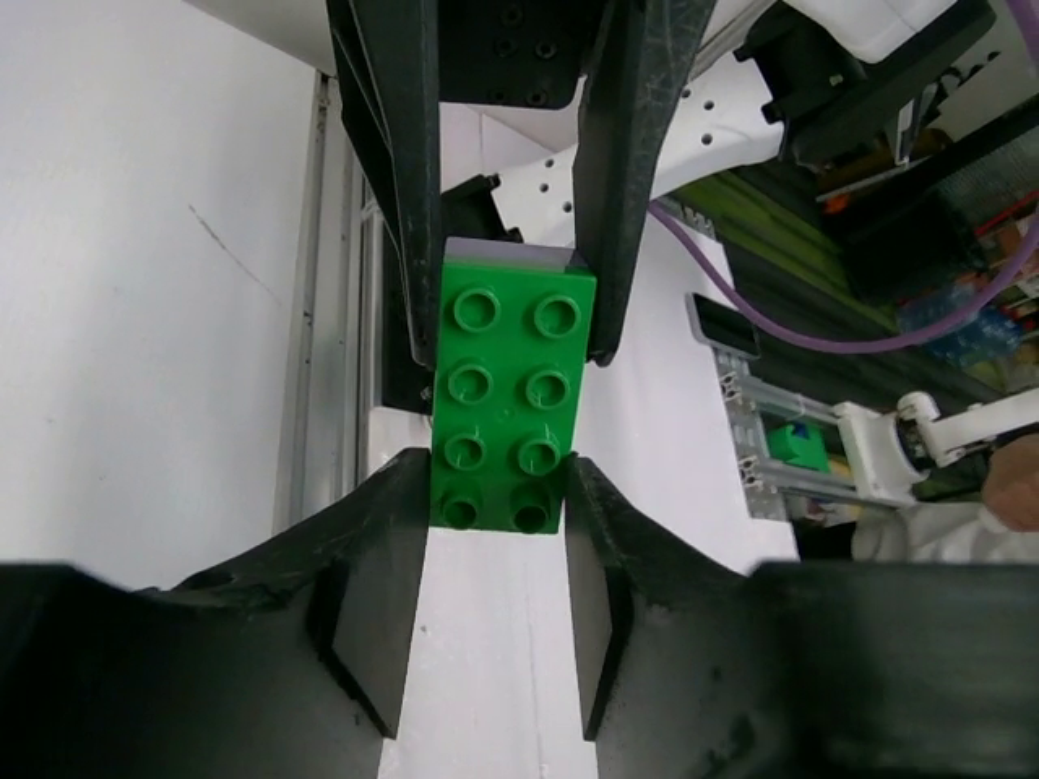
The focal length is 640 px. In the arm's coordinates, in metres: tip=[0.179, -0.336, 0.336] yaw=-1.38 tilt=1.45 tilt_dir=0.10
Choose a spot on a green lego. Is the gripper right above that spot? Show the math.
Green lego: pixel (513, 301)
Where the gripper would land: (493, 466)
Gap right in the image ≈ -0.018 m (as if seen from straight overhead; perspective puts the point's pixel right of the landing spot)
Gap up in the image ≈ 0.020 m
Image right, in the arm's axes = (cos(yaw), sin(yaw)) = (cos(-1.38), sin(-1.38)) = (0.190, -0.982)
Image up, in the arm's axes = (-sin(yaw), cos(yaw)) = (0.982, 0.190)
Move = gap right × image right + gap up × image up = -0.018 × (0.190, -0.982) + 0.020 × (0.982, 0.190) = (0.016, 0.021) m
Target = tip + move = (0.179, -0.336) + (0.016, 0.021) = (0.195, -0.315) m
Distance to move = √(0.016² + 0.021²) = 0.026 m
Lined up (within 0.02 m)? 0.026 ≥ 0.02, so no
